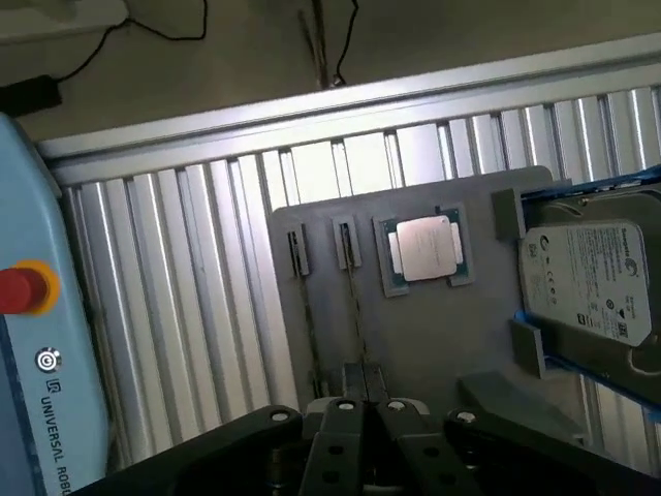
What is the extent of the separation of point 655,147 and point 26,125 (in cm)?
146.0

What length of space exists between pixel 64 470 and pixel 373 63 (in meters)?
1.13

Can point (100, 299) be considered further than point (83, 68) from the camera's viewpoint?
No

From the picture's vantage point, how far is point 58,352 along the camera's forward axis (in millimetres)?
268

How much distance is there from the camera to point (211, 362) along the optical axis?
1.020ft

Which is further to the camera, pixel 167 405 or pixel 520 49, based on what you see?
pixel 520 49

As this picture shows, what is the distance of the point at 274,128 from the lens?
0.31 m

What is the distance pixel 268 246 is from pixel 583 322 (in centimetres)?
20.9

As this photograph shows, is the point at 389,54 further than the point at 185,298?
Yes

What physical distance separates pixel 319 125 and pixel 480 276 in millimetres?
162

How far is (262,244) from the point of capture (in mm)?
307

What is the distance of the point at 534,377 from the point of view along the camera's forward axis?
0.30 meters

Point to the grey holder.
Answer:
[434,341]

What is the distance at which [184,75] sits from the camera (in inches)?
45.60

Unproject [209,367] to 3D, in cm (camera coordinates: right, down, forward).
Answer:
(-9.2, 8.7, 30.8)

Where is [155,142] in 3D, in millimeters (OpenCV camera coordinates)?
(-133, -84, 308)

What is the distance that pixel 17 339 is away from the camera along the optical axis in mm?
268

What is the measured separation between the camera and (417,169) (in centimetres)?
30.2
